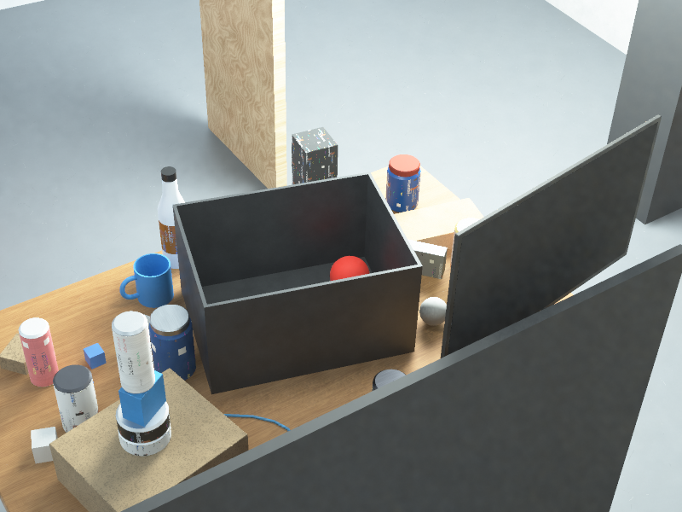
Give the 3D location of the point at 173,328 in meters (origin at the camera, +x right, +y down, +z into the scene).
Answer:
(-0.300, 0.129, 1.906)

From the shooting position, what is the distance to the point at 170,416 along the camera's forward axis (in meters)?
1.803

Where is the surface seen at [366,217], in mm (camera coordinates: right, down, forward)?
(52, -80, 2204)

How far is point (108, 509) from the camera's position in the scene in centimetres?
167.9

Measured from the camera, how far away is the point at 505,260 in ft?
5.931

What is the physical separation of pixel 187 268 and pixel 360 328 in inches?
13.33

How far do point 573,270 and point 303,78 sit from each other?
2.336m

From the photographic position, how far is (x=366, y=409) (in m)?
1.598

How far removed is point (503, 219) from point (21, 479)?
923 millimetres

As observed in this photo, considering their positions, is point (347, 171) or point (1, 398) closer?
point (1, 398)

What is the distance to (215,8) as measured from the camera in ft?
11.354

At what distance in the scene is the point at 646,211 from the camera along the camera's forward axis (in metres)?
3.467

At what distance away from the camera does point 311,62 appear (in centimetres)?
425.0

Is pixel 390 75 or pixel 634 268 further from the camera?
pixel 390 75

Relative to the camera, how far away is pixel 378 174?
250.7cm

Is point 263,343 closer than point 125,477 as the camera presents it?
No

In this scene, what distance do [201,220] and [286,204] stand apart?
6.78 inches

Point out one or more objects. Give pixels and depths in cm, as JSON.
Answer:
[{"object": "monitor", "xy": [546, 240], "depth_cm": 187.6}, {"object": "box", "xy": [430, 258], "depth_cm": 220.0}]
